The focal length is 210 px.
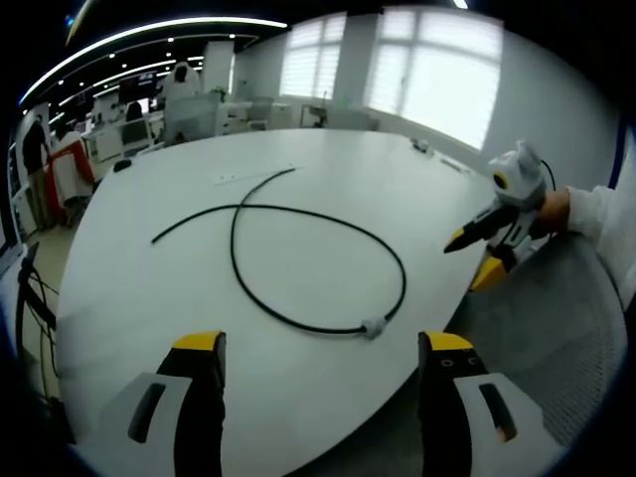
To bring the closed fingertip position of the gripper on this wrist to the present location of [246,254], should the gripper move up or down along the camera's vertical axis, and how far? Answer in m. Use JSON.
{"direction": "up", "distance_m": 0.034}

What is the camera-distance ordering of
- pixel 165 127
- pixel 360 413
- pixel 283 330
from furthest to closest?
pixel 165 127 → pixel 283 330 → pixel 360 413

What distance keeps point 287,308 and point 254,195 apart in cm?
30.7

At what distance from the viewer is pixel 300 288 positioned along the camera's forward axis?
28.8 cm

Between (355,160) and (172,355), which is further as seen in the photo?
(355,160)

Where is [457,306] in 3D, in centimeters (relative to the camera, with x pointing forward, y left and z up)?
(28.9, -23.3, -11.5)

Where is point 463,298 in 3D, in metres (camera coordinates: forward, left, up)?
(0.304, -0.258, -0.107)

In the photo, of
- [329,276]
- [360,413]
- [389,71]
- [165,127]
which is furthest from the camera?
[389,71]

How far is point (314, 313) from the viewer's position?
26.0 centimetres

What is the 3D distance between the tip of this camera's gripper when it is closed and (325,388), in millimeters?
122

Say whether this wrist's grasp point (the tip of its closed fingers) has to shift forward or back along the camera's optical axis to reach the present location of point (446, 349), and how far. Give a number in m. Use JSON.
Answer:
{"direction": "back", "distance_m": 0.036}

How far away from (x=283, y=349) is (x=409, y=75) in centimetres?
281.1

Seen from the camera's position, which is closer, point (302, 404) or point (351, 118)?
point (302, 404)

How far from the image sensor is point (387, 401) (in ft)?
0.570

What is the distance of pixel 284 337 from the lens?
22.7cm

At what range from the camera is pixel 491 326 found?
0.794ft

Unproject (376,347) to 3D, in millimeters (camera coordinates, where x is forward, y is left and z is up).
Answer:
(229, -69, -134)

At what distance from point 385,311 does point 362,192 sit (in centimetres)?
37.1

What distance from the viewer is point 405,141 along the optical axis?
1567 millimetres

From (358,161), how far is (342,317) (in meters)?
0.682

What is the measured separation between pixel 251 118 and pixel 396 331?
310.5 centimetres

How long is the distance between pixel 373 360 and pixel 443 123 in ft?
8.156

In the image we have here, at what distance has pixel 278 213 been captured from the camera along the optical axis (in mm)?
425

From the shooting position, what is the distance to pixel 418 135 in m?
2.065

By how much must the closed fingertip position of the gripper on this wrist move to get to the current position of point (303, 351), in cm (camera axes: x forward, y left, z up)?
(10.1, 2.3, -7.0)

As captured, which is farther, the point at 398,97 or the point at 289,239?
the point at 398,97

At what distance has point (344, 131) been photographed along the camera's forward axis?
1.349m
